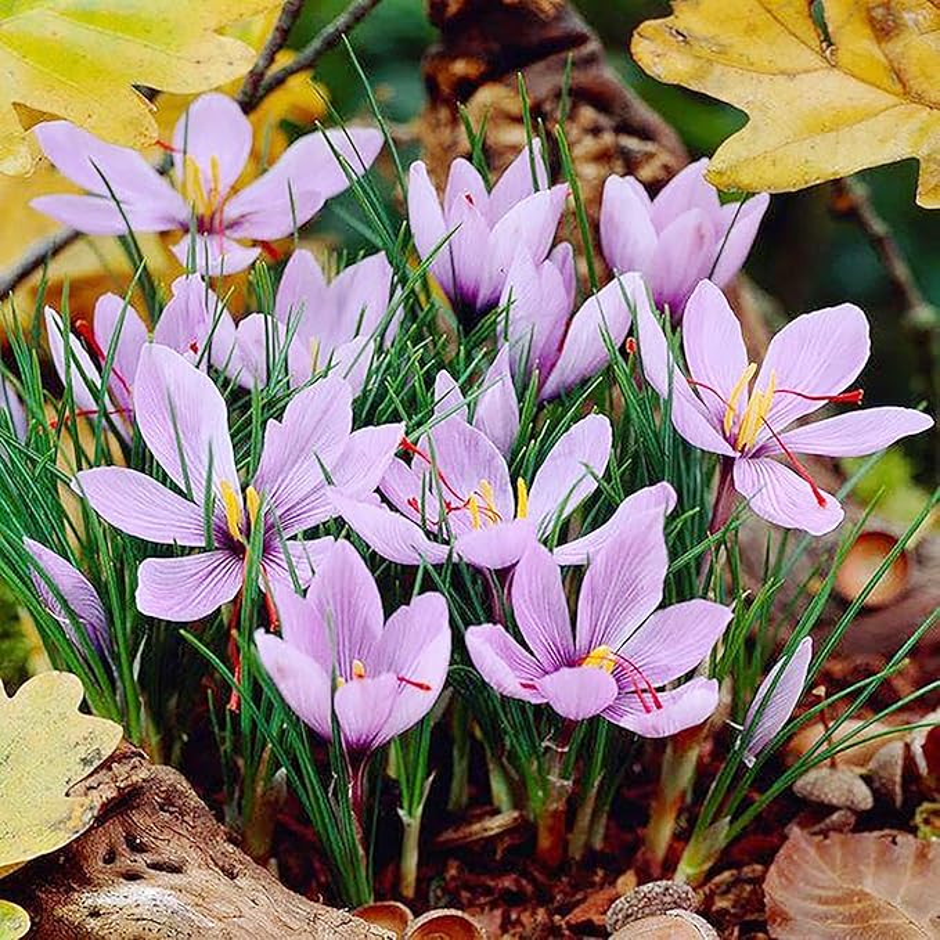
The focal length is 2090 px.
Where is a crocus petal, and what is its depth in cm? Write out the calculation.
Pixel: (676, 388)
Edge pixels: (637, 306), (716, 453)
Span in pixels = √((716 - 637)² + (453 - 306)²) = 167 px
True span ≈ 3.1 cm
Distance = focal length · true span / span in pixels = 2090 · 3.1 / 167 = 38.8 cm
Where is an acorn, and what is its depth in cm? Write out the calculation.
Pixel: (835, 789)
Edge pixels: (796, 781), (874, 798)
Span in pixels = √((874 - 796)² + (798 - 781)²) = 80 px
True span ≈ 1.7 cm
Distance = focal length · true span / span in pixels = 2090 · 1.7 / 80 = 44.4 cm
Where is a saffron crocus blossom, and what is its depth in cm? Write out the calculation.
Pixel: (202, 184)
Edge pixels: (31, 204), (371, 162)
Span in pixels = √((371 - 31)² + (204 - 162)²) = 343 px
True span ≈ 7.7 cm
Distance = focal length · true span / span in pixels = 2090 · 7.7 / 343 = 46.9 cm
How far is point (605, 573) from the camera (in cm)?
36.8
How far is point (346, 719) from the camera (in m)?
0.353
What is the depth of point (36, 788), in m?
0.369
